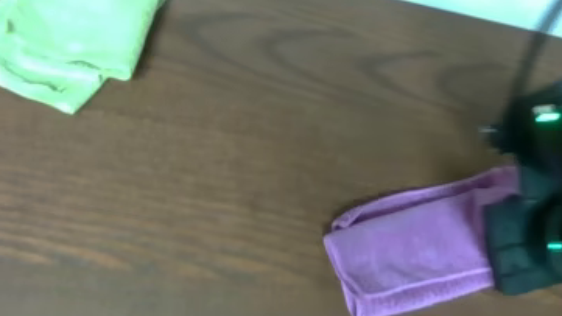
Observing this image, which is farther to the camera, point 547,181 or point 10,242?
point 10,242

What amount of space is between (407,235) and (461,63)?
0.240m

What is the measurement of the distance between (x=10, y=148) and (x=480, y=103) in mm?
485

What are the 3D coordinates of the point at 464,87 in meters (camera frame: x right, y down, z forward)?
(0.221, -0.084, 0.586)

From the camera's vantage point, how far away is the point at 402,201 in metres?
0.514

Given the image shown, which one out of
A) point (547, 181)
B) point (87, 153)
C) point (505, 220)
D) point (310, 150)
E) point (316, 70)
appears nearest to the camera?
point (547, 181)

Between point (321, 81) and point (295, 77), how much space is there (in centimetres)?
2.9

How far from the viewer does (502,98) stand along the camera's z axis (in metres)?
0.590

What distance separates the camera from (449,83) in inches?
23.00

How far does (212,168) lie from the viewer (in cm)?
50.1

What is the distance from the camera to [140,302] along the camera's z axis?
1.462ft

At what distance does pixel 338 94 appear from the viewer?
0.554 metres

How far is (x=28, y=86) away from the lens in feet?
1.613

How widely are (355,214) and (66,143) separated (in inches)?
10.80

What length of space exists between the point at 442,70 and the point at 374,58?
0.086 m

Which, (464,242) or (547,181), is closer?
(547,181)

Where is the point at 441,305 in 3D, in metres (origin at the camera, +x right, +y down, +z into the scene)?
(0.160, 0.148, 0.482)

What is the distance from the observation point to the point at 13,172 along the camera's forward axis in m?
0.473

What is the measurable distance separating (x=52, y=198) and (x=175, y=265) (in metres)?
0.120

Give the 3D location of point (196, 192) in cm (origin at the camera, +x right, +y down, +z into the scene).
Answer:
(-7.6, 3.3, 49.0)

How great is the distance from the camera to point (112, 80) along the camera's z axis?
0.519 metres

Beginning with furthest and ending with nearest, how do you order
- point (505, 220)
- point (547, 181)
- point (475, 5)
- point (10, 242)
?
point (475, 5)
point (10, 242)
point (505, 220)
point (547, 181)

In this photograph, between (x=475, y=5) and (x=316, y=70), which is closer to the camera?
(x=316, y=70)
